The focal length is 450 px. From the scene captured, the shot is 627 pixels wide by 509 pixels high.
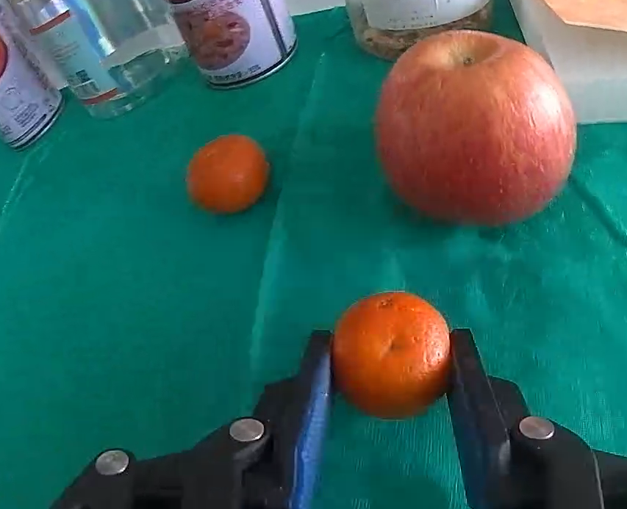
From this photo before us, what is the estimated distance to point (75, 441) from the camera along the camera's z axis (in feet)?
0.509

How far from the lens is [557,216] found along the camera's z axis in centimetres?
14.2

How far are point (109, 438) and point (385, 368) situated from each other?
116 mm

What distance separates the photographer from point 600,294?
0.122 m

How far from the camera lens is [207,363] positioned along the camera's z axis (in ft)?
0.510

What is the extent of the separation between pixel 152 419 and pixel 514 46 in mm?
174

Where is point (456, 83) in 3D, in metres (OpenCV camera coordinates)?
(0.039, -0.048, 0.116)

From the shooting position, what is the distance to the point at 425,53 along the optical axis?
0.415ft

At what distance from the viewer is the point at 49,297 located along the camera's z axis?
204 mm

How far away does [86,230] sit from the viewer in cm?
22.0

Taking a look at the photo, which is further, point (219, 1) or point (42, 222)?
point (42, 222)

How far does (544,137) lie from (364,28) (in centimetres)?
14.3

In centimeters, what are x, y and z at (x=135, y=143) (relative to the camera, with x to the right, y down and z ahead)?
(-10.7, -6.3, 24.8)

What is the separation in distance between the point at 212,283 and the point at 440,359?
99 millimetres

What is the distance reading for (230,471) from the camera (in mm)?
70

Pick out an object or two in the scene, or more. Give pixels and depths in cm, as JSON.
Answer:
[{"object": "apple", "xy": [475, 127], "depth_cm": 11.4}]

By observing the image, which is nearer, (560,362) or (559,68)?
(560,362)

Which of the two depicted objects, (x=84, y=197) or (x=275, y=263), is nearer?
(x=275, y=263)
